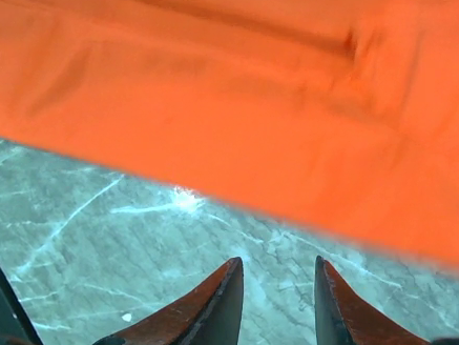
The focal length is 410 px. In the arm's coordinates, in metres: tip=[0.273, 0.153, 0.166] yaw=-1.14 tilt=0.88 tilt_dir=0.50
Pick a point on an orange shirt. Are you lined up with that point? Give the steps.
Orange shirt: pixel (315, 104)
Spot straight below the gripper: (304, 243)
Error right in the picture ≈ 0.009 m
Error up in the picture ≈ 0.098 m
Picture right, in the arm's axes = (cos(yaw), sin(yaw)) = (cos(-1.14), sin(-1.14)) = (0.418, -0.909)
Picture up, in the arm's axes = (-sin(yaw), cos(yaw)) = (0.909, 0.418)
Move = error right * picture right + error up * picture up = 0.009 * (0.418, -0.909) + 0.098 * (0.909, 0.418) = (0.093, 0.033) m
Goal = tip + move = (0.273, 0.153) + (0.093, 0.033) = (0.366, 0.186) m
Length of the move = sqrt(0.093^2 + 0.033^2) = 0.099 m
Lined up (within 0.02 m)? 0.099 >= 0.02, so no
